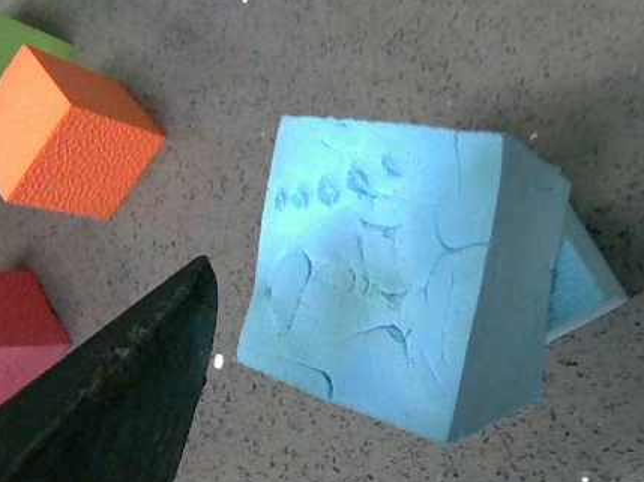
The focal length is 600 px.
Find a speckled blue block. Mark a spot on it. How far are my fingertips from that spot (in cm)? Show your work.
Where the fingertips would meet: at (465, 281), depth ≈ 10.2 cm
Speckled blue block: at (410, 239), depth ≈ 12.5 cm
Ahead = object depth - fingertip depth = 12.5 - 10.2 = 2.3 cm
Right of the fingertips ≈ -0.9 cm
Down from the fingertips ≈ -0.4 cm
Total distance = √(ahead² + right² + down²) = √(2.3² + (-0.9)² + (-0.4)²) = 2.5 cm
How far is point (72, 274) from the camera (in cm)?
34.4
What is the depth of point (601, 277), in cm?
18.3
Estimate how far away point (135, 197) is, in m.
0.337
